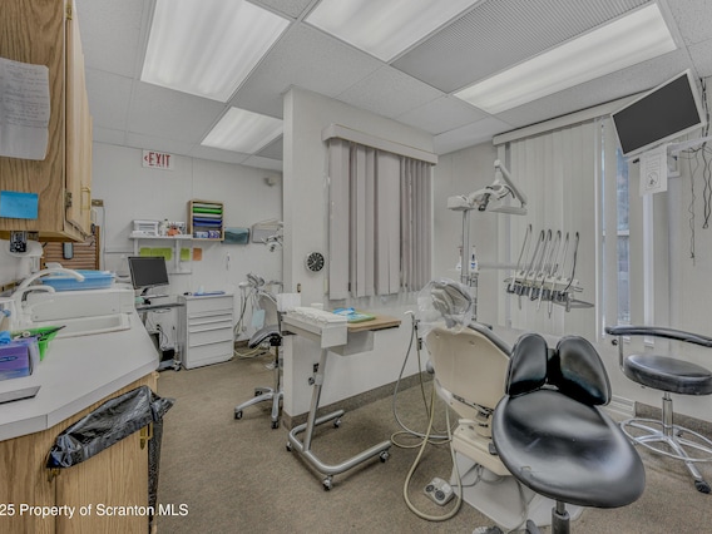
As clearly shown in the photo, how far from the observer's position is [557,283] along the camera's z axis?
2.82m

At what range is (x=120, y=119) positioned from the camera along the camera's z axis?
11.2 ft

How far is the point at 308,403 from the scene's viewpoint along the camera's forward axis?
2683 millimetres

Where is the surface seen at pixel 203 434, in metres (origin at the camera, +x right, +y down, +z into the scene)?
(-1.15, 1.28, 2.57)

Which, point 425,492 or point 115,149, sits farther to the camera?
point 115,149

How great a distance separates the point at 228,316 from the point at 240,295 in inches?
26.1

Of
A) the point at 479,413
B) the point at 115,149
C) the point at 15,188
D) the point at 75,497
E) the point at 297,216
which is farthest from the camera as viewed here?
the point at 115,149

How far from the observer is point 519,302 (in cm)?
342

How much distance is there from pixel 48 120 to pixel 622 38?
3.09 m

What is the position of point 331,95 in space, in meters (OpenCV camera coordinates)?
(-0.20, -1.46, 2.82)

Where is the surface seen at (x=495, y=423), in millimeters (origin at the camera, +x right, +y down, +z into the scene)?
(474, 526, 1087)

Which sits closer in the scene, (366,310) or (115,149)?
(366,310)

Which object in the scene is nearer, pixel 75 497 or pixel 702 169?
pixel 75 497

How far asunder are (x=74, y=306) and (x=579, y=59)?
385cm

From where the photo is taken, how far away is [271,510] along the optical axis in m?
1.78

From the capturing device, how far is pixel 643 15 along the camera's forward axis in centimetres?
184

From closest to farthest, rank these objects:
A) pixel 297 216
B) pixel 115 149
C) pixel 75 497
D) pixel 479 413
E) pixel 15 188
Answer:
pixel 75 497 → pixel 15 188 → pixel 479 413 → pixel 297 216 → pixel 115 149

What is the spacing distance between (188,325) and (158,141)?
87.6 inches

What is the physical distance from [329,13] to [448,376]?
84.7 inches

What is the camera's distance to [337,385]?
2897 millimetres

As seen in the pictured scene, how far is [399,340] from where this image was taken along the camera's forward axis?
337 centimetres

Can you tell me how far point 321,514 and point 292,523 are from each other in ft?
0.49

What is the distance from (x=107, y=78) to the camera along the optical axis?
263 cm
